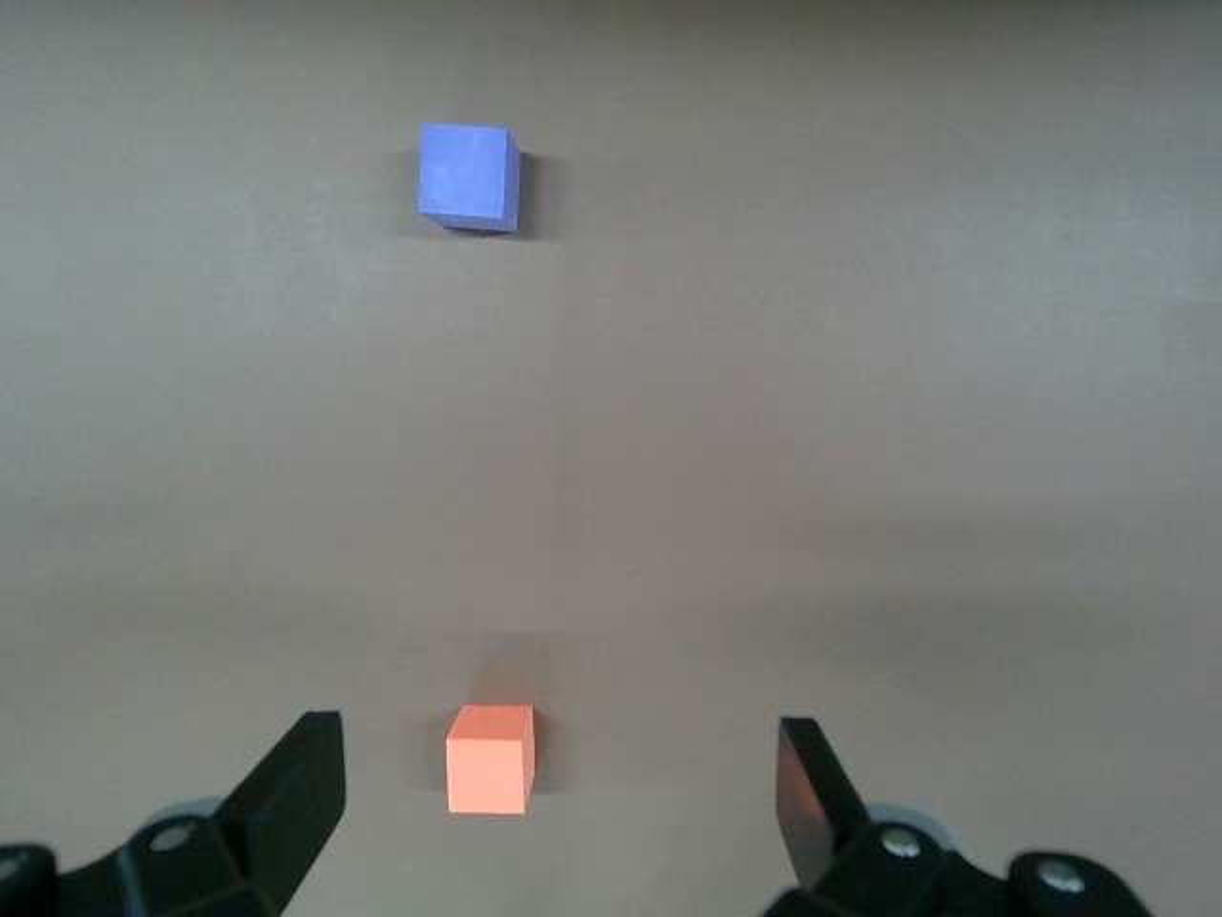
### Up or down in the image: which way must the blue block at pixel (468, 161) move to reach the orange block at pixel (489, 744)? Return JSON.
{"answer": "down"}

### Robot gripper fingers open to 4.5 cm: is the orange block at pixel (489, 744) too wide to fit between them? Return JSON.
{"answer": true}

